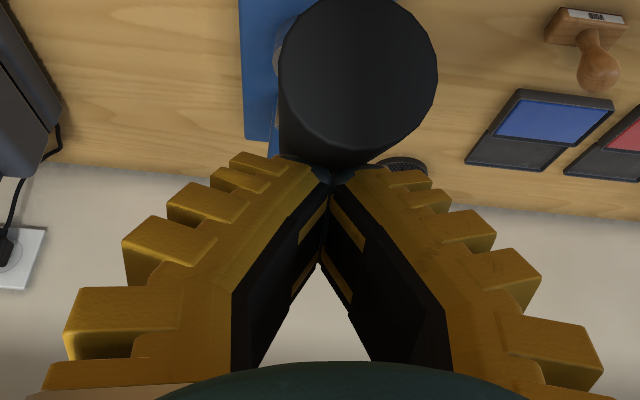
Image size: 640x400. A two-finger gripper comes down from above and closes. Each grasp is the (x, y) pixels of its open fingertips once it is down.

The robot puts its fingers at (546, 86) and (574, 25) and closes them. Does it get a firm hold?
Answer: No

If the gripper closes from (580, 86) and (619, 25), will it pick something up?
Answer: Yes

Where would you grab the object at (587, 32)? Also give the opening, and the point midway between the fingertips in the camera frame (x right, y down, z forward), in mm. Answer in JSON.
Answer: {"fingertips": [[559, 52], [627, 63]], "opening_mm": 62, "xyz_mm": [231, -120, 381]}

